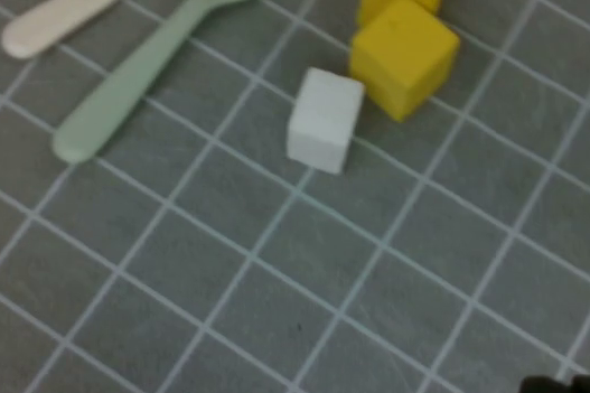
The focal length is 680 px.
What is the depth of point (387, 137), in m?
0.337
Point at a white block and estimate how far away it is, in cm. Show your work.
Location: (327, 108)
Opposite edges: (309, 165), (337, 75)
Size in pixels = √((337 - 309)² + (165 - 75)²) = 94 px
Physical size ≈ 4.4 cm
Distance from the camera = focal length × physical size / size in pixels = 680 × 4.4 / 94 = 31.8 cm
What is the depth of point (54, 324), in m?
0.311
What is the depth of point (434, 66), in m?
0.310
